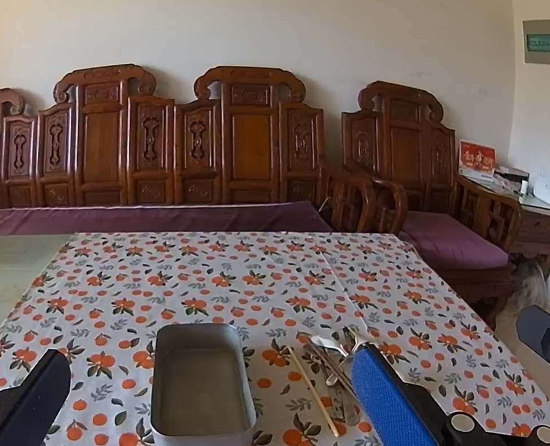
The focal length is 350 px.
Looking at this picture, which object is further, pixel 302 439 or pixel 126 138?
pixel 126 138

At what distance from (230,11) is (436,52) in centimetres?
113.8

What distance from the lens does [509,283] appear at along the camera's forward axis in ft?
4.30

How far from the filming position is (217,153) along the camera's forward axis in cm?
157.0

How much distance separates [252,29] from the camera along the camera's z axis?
59.14 inches

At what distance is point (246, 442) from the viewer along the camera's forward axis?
340 millimetres

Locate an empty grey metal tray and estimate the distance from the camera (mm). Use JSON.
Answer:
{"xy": [202, 388], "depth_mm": 445}

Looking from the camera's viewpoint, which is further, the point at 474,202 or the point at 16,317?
the point at 474,202

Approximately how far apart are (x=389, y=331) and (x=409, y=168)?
1318mm

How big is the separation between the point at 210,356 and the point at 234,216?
946mm

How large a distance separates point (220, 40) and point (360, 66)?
0.70m

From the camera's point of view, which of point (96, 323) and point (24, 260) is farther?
point (24, 260)

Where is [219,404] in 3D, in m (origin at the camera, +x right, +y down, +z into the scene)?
(-0.067, 0.245, 0.422)

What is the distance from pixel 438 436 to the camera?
68 millimetres

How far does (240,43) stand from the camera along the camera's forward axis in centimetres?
151.6

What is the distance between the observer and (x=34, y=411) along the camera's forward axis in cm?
7.1

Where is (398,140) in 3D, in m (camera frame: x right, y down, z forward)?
(0.654, -0.433, 1.710)

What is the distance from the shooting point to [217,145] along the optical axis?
1566 millimetres
